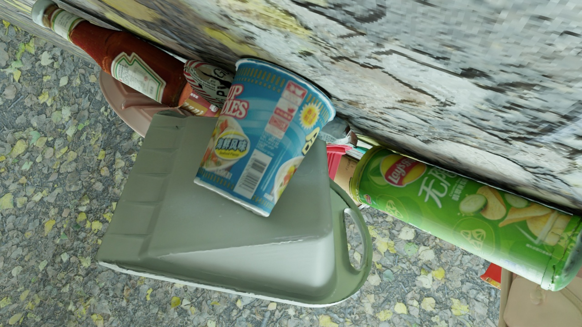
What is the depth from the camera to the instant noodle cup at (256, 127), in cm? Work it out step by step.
Opposite edges: (293, 73), (230, 200)
Physical size parallel to the image plane ≈ 12.2 cm
Size in pixels = √((293 - 230)² + (200 - 73)²) = 142 px
Focal length ≈ 420 px
Distance = focal length · physical size / size in pixels = 420 · 12.2 / 142 = 36.1 cm
